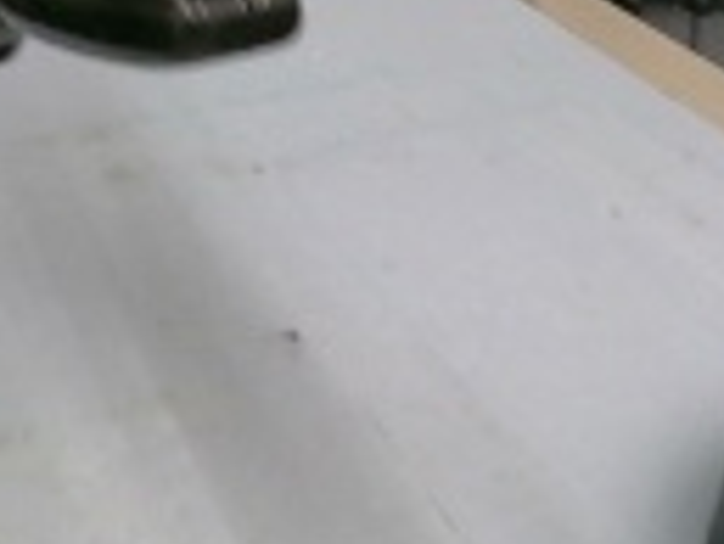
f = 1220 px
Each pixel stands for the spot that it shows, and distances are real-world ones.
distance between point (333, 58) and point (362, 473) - 29.7 centimetres
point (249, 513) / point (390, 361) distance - 8.3 centimetres
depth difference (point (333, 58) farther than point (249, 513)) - 26.5 centimetres
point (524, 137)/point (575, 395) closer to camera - point (575, 395)
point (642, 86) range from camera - 59.7 centimetres
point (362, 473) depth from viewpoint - 35.2 centimetres
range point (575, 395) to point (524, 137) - 18.4 centimetres
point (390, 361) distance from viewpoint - 39.8 centimetres
